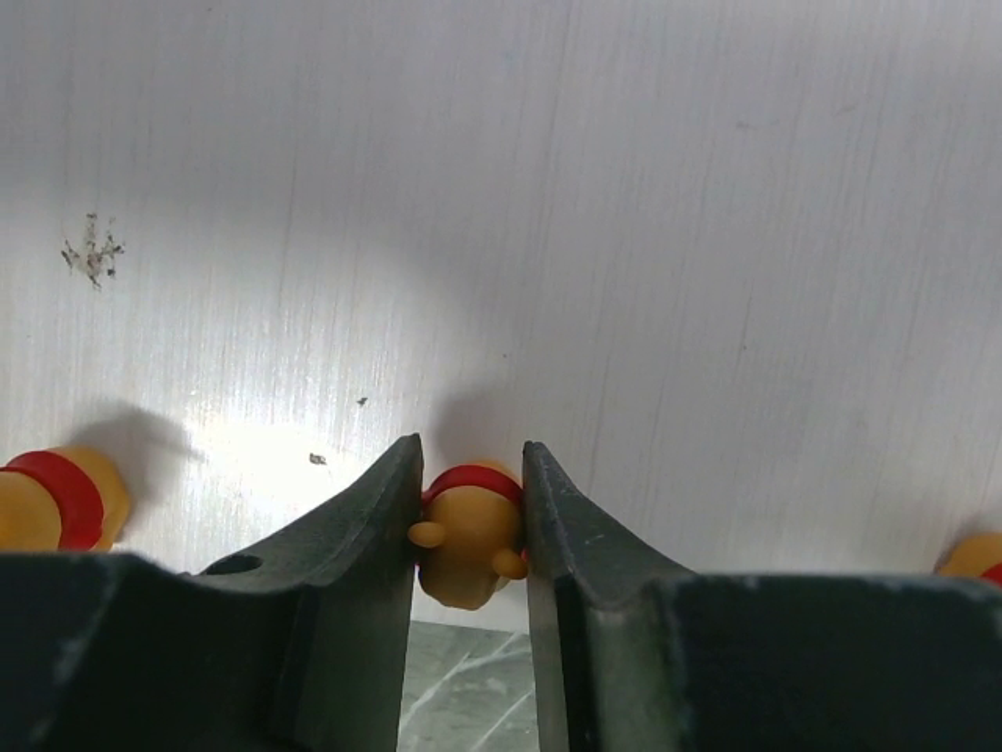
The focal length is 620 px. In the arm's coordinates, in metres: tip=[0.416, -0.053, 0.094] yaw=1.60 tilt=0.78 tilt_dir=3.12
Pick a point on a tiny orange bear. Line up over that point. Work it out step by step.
Tiny orange bear: at (467, 531)
Spot straight below the gripper: (474, 452)
Error right in the image ≈ -0.002 m
Error up in the image ≈ -0.010 m
Image right, in the arm's axes = (cos(yaw), sin(yaw)) = (cos(1.60), sin(1.60)) = (-0.029, 1.000)
Image up, in the arm's axes = (-sin(yaw), cos(yaw)) = (-1.000, -0.029)
Move = error right · image right + error up · image up = -0.002 · (-0.029, 1.000) + (-0.010) · (-1.000, -0.029) = (0.010, -0.002) m
Target = tip + move = (0.416, -0.053) + (0.010, -0.002) = (0.426, -0.055) m
Distance to move = √(0.010² + (-0.002)²) = 0.010 m
Lined up already (within 0.02 m)? 0.010 < 0.02, so yes
